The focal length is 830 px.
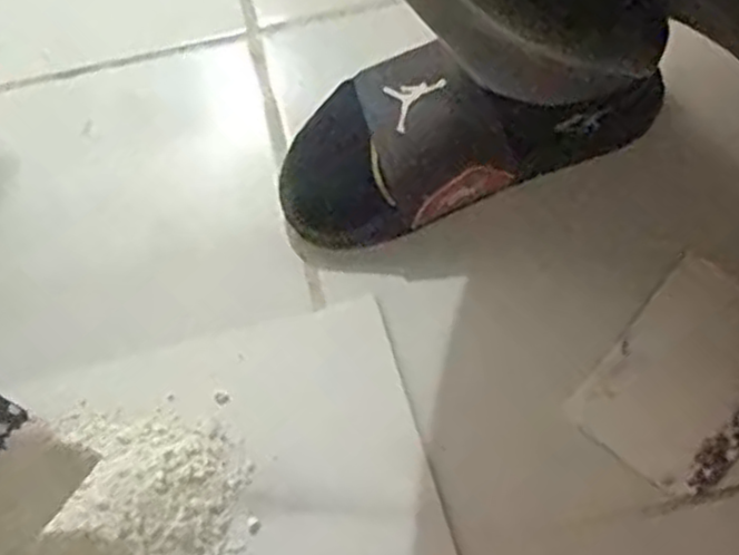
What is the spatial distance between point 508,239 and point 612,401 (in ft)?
0.404

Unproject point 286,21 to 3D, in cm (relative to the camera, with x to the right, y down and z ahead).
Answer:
(-6.3, -18.9, 62.6)

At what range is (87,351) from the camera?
1.694 ft

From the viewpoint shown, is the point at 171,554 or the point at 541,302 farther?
the point at 541,302

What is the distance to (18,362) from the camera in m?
0.505

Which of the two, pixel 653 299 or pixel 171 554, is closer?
pixel 171 554

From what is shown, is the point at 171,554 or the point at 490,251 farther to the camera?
the point at 490,251

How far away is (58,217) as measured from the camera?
55.5 centimetres

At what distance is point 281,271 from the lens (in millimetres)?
548

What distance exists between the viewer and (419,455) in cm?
48.7

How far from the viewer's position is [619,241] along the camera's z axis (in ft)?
1.813

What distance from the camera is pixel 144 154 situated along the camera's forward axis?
58.3 centimetres

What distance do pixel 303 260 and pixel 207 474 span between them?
153mm

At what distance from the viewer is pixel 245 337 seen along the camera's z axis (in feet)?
1.723

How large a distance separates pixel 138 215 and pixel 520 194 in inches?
10.20

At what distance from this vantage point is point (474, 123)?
20.30 inches

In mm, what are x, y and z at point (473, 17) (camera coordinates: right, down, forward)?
(48, -121, 397)

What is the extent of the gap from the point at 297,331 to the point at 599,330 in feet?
0.624

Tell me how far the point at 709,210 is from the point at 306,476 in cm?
31.6

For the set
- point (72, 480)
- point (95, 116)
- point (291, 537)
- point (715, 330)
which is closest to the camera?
point (72, 480)

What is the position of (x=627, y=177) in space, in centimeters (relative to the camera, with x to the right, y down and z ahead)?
(17.2, -6.6, 56.7)

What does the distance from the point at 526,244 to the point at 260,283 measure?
0.177m

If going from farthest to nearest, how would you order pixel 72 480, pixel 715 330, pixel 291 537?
pixel 715 330 → pixel 291 537 → pixel 72 480
